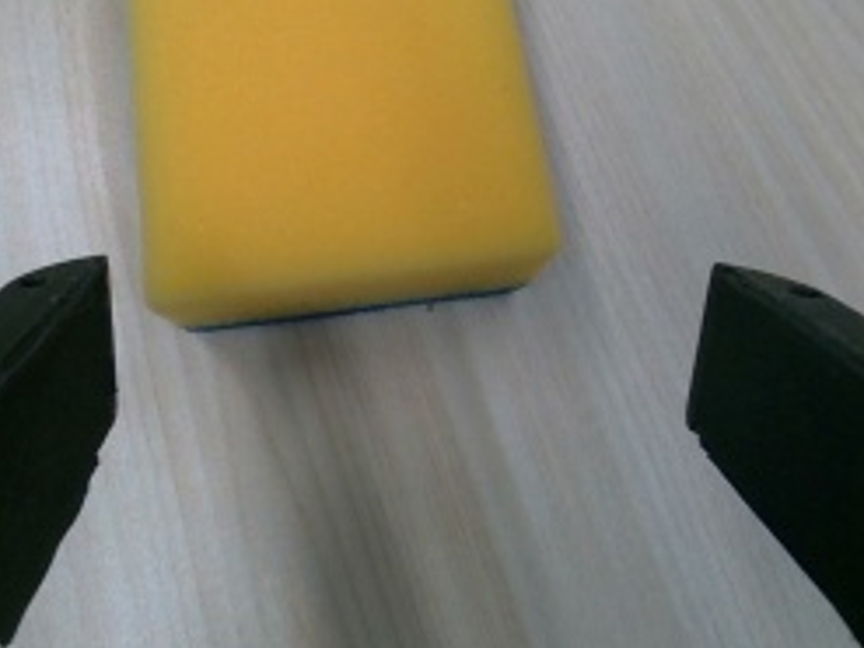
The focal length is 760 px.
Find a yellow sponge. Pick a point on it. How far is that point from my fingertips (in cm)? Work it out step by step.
Where the fingertips would meet: at (387, 285), depth: about 11.2 cm
Yellow sponge: at (348, 180), depth: about 12.7 cm
Ahead = object depth - fingertip depth = 12.7 - 11.2 = 1.5 cm
Right of the fingertips: about -0.5 cm
Down from the fingertips: about -1.7 cm
Straight-line distance = sqrt(ahead^2 + right^2 + down^2) = sqrt(1.5^2 + (-0.5)^2 + (-1.7)^2) = 2.3 cm
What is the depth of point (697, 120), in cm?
16.4
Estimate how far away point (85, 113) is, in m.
0.168
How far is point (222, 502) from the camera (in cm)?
14.7
